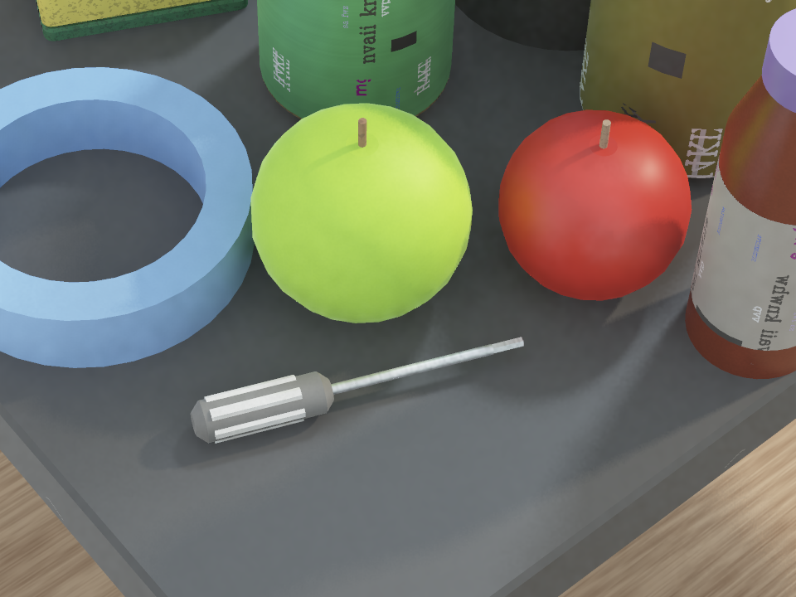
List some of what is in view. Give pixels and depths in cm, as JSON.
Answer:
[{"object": "screwdriver", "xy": [302, 396], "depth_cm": 62.0}]

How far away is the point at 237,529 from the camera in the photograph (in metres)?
0.606

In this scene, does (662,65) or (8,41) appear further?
(8,41)

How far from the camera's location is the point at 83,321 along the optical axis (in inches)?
24.50

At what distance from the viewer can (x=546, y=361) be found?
25.43 inches

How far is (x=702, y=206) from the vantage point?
686 millimetres

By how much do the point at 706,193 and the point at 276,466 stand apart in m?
0.177

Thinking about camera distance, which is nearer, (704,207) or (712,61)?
(712,61)

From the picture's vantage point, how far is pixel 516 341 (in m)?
0.640

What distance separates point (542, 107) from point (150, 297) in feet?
0.538

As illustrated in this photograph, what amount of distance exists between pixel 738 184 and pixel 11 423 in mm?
228

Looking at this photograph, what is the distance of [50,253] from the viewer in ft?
2.192

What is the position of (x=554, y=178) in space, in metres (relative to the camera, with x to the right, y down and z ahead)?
(0.047, -0.036, 0.625)

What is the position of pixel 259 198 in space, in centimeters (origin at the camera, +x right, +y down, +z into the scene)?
(-4.2, -3.0, 62.5)

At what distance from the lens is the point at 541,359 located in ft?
2.121

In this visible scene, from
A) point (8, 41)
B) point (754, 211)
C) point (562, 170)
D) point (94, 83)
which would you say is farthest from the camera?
point (8, 41)

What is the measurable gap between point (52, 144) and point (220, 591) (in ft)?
0.581

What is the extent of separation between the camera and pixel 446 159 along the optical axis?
626 millimetres
